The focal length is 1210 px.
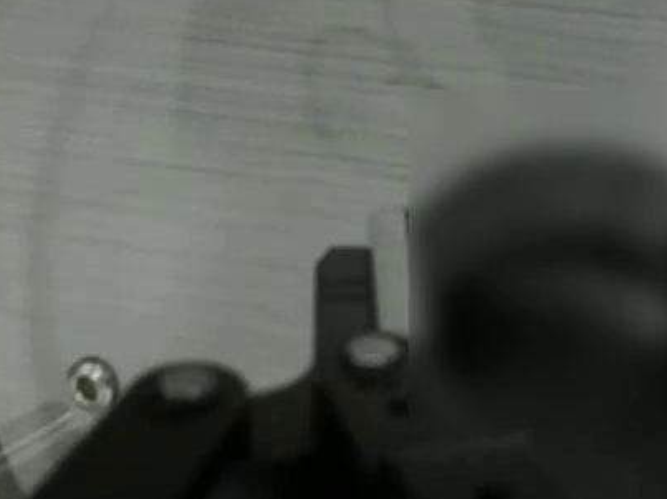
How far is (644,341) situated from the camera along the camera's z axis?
153 mm

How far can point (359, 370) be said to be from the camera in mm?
125

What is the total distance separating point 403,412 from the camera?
11.8 cm

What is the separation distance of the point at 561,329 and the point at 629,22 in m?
0.10

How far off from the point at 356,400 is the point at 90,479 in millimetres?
27

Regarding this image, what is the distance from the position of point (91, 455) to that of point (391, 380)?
31mm

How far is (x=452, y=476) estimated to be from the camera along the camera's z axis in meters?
0.10

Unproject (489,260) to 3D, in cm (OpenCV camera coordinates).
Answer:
(2.0, 0.1, 15.8)

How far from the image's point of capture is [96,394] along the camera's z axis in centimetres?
26.6

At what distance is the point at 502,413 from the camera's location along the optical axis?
155 millimetres

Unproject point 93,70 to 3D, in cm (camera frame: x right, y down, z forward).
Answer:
(-5.0, -3.7, 25.0)

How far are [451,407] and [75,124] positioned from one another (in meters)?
0.16

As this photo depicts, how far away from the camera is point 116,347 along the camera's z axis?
10.77 inches

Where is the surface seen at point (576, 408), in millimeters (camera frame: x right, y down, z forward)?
(31, 20, 154)

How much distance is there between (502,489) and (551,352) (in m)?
0.06

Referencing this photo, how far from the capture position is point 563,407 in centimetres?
15.4

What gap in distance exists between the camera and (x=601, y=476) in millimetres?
155
